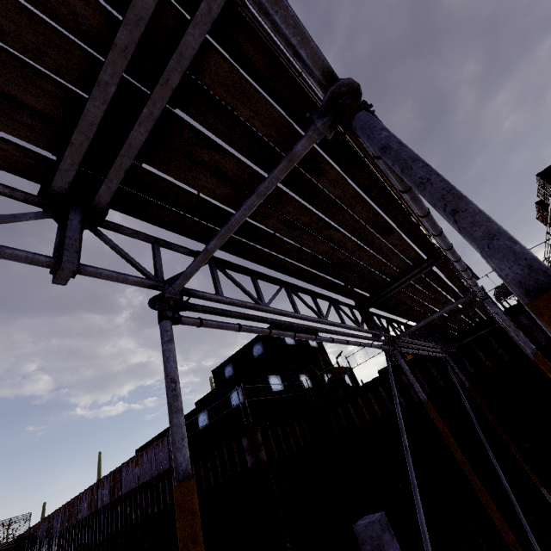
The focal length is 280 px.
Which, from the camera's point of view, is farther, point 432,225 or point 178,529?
point 432,225

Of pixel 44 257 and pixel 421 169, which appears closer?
pixel 421 169

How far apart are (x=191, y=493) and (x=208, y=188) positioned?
172cm

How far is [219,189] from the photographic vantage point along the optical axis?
196cm

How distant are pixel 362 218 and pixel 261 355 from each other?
14.5 metres

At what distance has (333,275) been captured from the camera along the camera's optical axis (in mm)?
3441

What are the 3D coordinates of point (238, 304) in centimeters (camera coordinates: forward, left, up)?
(222, 30, -23)

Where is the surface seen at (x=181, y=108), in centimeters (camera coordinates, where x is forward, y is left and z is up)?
(149, 51, 91)

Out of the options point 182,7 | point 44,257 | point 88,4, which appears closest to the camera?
point 88,4

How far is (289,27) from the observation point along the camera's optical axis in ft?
3.08

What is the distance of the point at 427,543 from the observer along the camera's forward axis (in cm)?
221

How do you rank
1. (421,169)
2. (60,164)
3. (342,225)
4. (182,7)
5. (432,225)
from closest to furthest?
(421,169), (182,7), (60,164), (432,225), (342,225)

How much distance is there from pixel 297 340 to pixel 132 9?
55.8 feet

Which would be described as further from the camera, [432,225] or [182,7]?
[432,225]

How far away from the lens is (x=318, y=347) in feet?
60.4

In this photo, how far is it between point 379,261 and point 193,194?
252 cm

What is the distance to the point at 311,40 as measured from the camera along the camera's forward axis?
3.25 feet

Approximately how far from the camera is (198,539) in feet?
3.67

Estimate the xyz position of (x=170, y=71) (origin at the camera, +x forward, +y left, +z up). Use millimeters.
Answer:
(1300, 498, 961)

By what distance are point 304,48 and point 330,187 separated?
4.25 ft

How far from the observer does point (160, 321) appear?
5.52 feet

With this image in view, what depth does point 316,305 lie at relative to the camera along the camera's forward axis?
332 cm

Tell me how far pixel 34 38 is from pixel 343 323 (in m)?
3.46
